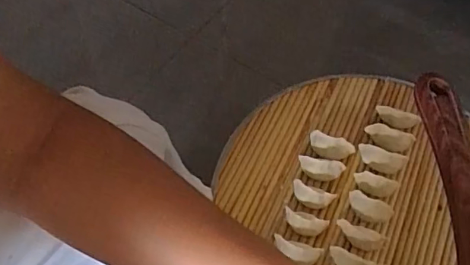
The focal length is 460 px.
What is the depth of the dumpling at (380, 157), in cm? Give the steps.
Edges: (358, 145), (407, 162)
Real span ~ 6.7 cm
Span in the image = sqrt((407 - 358)**2 + (162 - 145)**2) = 52 px
Distance = focal length * real span / span in the image = 460 * 6.7 / 52 = 59.3 cm
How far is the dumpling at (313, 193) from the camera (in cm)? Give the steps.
Edges: (293, 181), (335, 198)
Real span ~ 5.7 cm
Span in the image = sqrt((335 - 293)**2 + (198 - 181)**2) = 45 px
Distance = focal length * real span / span in the image = 460 * 5.7 / 45 = 58.3 cm
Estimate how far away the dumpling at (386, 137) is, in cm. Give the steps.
Edges: (364, 128), (411, 145)
Real span ~ 6.6 cm
Span in the image = sqrt((411 - 364)**2 + (145 - 128)**2) = 50 px
Distance = focal length * real span / span in the image = 460 * 6.6 / 50 = 60.7 cm
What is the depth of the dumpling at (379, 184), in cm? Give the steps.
Edges: (353, 174), (397, 188)
Real span ~ 5.8 cm
Span in the image = sqrt((397 - 353)**2 + (188 - 174)**2) = 46 px
Distance = focal length * real span / span in the image = 460 * 5.8 / 46 = 58.0 cm
